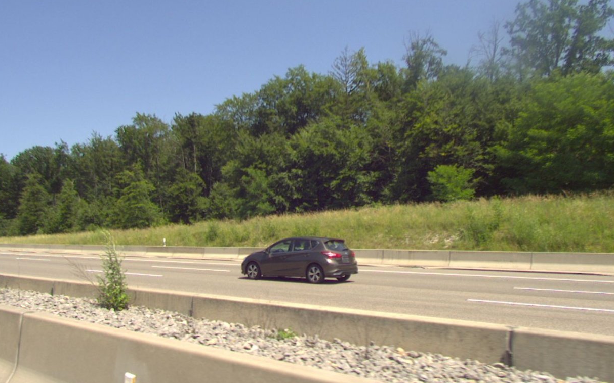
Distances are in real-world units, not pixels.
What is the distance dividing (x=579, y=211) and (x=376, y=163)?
102 feet

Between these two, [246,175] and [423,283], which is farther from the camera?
[246,175]

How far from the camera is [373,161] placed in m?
51.8

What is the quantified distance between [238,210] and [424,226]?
34.6 metres

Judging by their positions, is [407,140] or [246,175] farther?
[246,175]

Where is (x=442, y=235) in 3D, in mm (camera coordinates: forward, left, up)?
(29551, -7738, -2492)

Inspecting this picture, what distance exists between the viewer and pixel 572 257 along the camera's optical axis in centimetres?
2100

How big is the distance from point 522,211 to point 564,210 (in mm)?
2026

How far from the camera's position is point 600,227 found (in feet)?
80.9

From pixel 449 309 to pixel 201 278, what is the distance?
37.1 feet

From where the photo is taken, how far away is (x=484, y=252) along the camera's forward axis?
23.0 meters

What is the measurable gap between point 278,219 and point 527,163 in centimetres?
2111

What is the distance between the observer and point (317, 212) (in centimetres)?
5150

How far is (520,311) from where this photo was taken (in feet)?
32.8

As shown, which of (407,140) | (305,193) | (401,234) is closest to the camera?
(401,234)

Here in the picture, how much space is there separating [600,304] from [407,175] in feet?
128

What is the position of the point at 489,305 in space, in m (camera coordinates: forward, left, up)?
(10.98, -3.90, -2.40)

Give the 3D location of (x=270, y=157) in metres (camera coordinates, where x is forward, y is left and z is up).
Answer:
(54.17, 3.93, 3.53)

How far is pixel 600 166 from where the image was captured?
1349 inches

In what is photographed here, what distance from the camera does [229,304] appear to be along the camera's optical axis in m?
11.0

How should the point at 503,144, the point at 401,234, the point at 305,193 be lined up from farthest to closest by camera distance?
the point at 305,193 → the point at 503,144 → the point at 401,234

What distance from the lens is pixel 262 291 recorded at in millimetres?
13970

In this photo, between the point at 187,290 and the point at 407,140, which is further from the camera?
the point at 407,140
